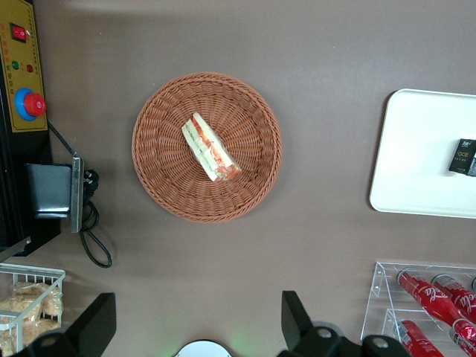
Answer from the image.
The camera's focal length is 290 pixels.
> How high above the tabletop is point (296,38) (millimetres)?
It's 0 millimeters up.
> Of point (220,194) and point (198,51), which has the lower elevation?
Point (198,51) is lower.
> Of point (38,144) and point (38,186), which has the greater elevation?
It's point (38,186).
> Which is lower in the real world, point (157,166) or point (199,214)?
It's point (157,166).
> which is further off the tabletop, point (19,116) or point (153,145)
It's point (19,116).
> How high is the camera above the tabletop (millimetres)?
The camera is at 620 millimeters.
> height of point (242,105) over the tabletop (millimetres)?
It's 24 millimeters up.
